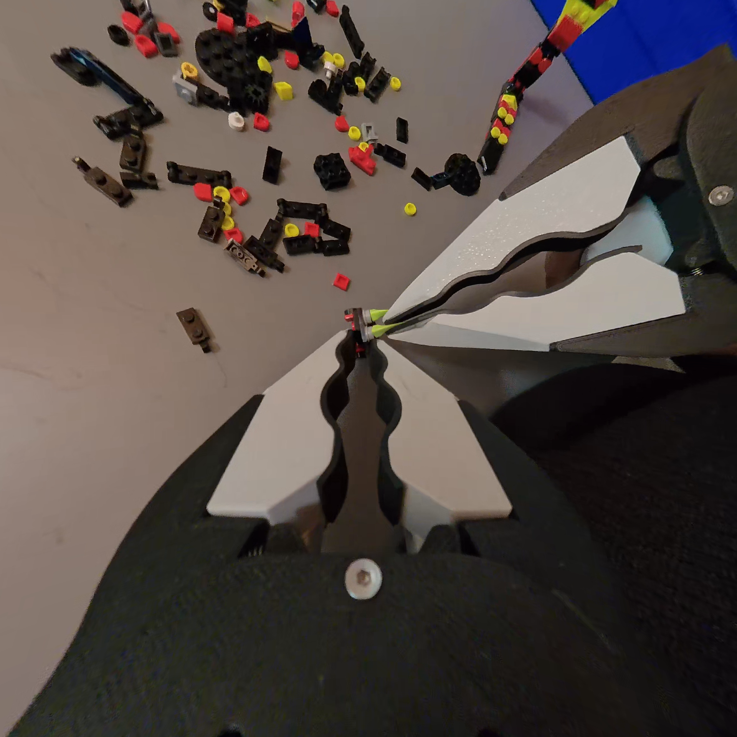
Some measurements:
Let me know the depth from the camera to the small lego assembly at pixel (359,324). ~145mm
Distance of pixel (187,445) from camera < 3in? nope
